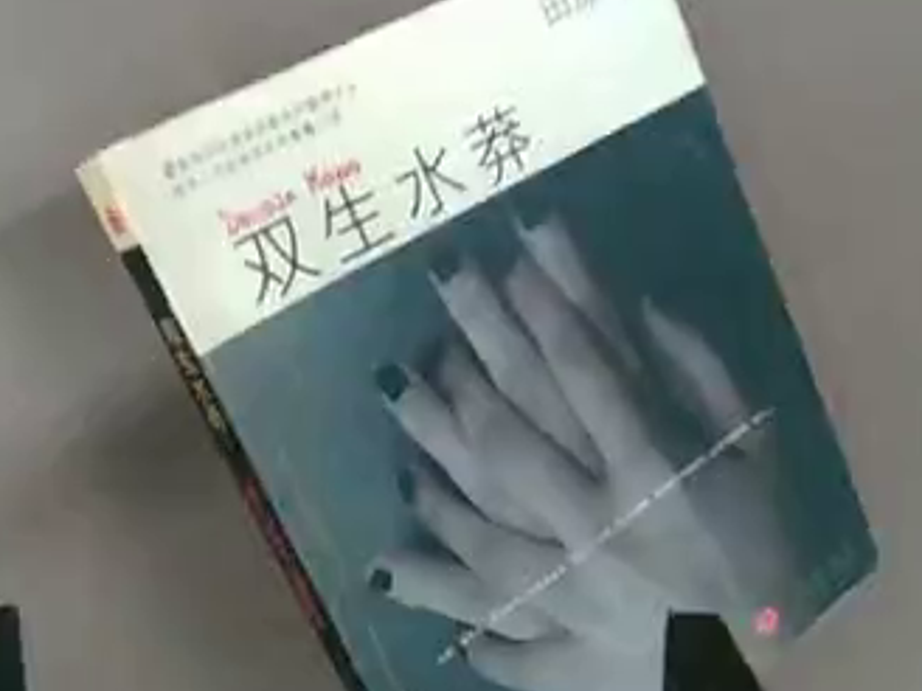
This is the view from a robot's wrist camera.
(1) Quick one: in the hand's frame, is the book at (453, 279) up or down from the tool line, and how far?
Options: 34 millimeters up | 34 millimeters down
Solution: 34 millimeters up
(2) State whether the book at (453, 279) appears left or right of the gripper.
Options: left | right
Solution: right
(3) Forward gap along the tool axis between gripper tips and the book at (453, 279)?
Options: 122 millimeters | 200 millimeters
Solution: 122 millimeters
